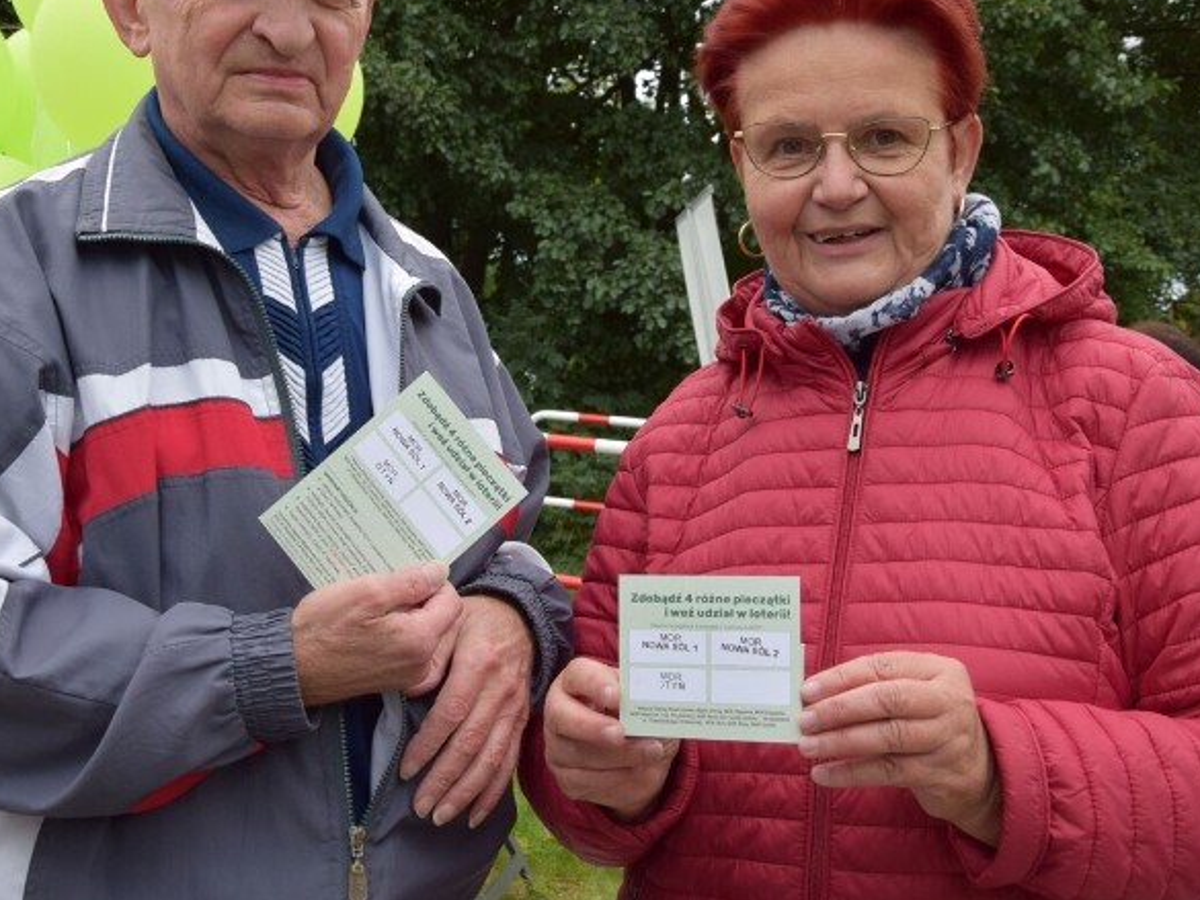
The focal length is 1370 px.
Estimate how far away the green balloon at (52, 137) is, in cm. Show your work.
Edge pixels: (43, 110), (43, 169)
Actual span ≈ 21.0 cm
Apparent span = 169 − 110 = 59 px
Depth = focal length × actual span / apparent span = 1370 × 21.0 / 59 = 487.6 cm
